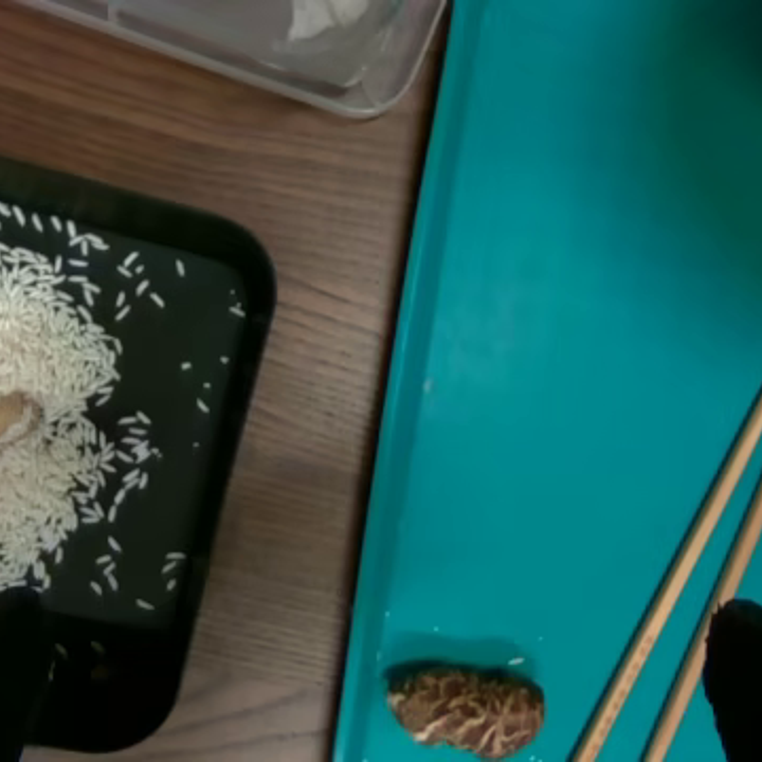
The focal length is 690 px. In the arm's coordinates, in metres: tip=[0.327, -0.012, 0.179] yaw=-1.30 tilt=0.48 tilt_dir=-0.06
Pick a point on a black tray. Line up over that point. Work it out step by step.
Black tray: at (121, 642)
Going straight down, the gripper lands at: (300, 464)
Error right in the image ≈ -0.069 m
Error up in the image ≈ -0.068 m
Image right, in the arm's axes = (cos(yaw), sin(yaw)) = (cos(-1.30), sin(-1.30)) = (0.267, -0.964)
Image up, in the arm's axes = (-sin(yaw), cos(yaw)) = (0.964, 0.267)
Move = error right · image right + error up · image up = -0.069 · (0.267, -0.964) + (-0.068) · (0.964, 0.267) = (-0.084, 0.048) m
Goal = tip + move = (0.327, -0.012) + (-0.084, 0.048) = (0.243, 0.036) m
Length of the move = √((-0.084)² + 0.048²) = 0.097 m
Lined up before the move (within 0.02 m)? 0.097 ≥ 0.02, so no
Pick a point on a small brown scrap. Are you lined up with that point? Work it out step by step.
Small brown scrap: at (466, 708)
Going straight down, the gripper lands at: (300, 464)
Error right in the image ≈ 0.062 m
Error up in the image ≈ -0.090 m
Image right, in the arm's axes = (cos(yaw), sin(yaw)) = (cos(-1.30), sin(-1.30)) = (0.267, -0.964)
Image up, in the arm's axes = (-sin(yaw), cos(yaw)) = (0.964, 0.267)
Move = error right · image right + error up · image up = 0.062 · (0.267, -0.964) + (-0.090) · (0.964, 0.267) = (-0.070, -0.084) m
Goal = tip + move = (0.327, -0.012) + (-0.070, -0.084) = (0.257, -0.096) m
Length of the move = √((-0.070)² + (-0.084)²) = 0.109 m
Lined up (within 0.02 m)? 0.109 ≥ 0.02, so no
